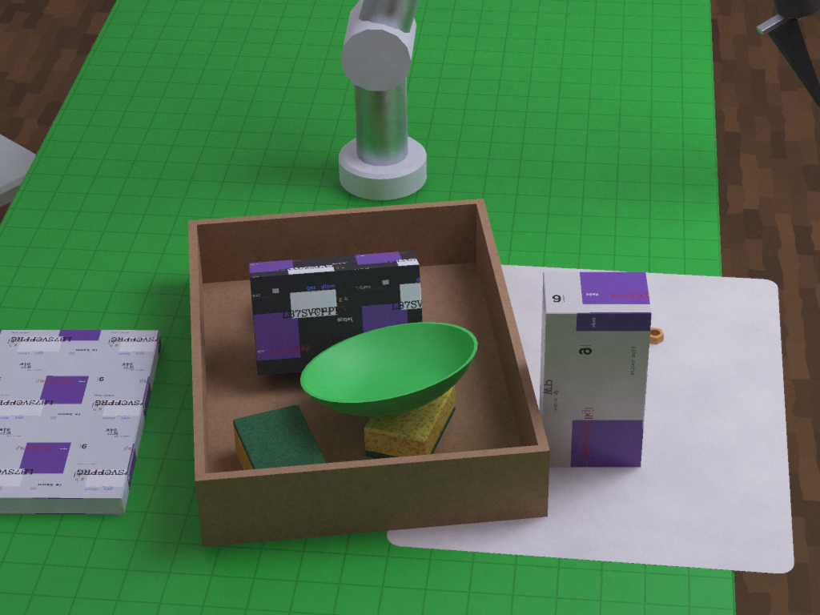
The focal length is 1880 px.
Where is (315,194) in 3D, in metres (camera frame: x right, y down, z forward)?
(-0.104, -0.125, 2.073)

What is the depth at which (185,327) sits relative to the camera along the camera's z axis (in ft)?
6.160

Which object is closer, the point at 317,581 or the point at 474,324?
the point at 317,581

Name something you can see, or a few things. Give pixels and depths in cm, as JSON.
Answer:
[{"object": "box", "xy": [594, 367], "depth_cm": 162.6}, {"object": "nut", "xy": [656, 335], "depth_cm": 183.7}]

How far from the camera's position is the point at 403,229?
192.1cm

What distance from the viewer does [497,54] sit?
91.57 inches

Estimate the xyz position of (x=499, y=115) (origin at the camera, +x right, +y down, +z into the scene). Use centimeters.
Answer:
(10.4, -22.4, 220.5)

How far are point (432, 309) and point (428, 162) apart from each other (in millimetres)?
286

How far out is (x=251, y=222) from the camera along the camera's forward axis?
6.221 ft

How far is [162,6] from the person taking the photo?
8.037 ft

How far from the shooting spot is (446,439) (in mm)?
1724

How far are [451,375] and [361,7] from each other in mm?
526

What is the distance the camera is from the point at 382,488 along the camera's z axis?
1602 mm

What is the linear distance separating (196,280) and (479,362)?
28.3 cm

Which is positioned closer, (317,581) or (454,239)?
(317,581)

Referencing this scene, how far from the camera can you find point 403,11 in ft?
6.379

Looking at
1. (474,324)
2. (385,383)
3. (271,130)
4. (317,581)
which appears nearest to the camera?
(317,581)

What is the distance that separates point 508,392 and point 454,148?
454 millimetres
